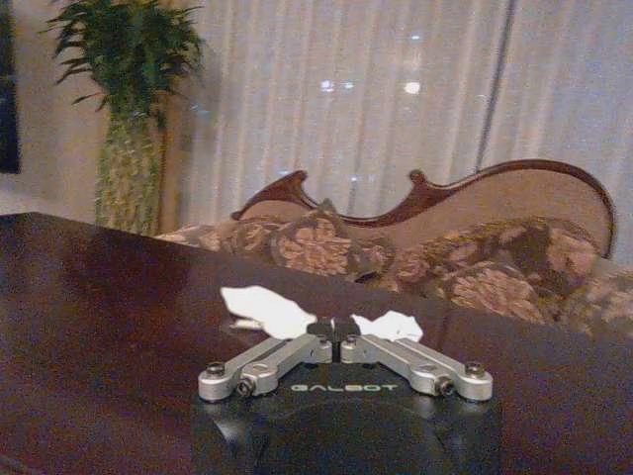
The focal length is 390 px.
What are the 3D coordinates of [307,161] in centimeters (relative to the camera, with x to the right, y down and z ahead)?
(-3.5, -51.2, 254.4)

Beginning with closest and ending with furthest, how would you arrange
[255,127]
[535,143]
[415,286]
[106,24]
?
[415,286]
[106,24]
[535,143]
[255,127]

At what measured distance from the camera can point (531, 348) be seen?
453mm

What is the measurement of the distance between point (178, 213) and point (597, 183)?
2545mm

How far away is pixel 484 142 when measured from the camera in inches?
87.71

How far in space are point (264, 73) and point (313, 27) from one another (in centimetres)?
41.7

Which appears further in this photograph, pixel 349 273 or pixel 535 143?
pixel 535 143

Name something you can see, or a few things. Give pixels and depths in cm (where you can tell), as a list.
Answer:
- bigger wad (262, 309): 42.1 cm
- small paper wad (388, 325)

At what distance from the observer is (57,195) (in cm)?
263.2

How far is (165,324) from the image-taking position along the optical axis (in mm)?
409

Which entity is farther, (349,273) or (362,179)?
(362,179)

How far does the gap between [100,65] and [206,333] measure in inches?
77.42

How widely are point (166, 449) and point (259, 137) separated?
252.6cm

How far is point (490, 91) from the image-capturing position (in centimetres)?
215.7

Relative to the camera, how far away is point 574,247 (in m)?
1.38

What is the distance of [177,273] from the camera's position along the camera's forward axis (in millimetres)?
563

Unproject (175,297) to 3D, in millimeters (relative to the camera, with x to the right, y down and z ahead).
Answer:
(-171, 72, 482)

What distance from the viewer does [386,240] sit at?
1699 millimetres
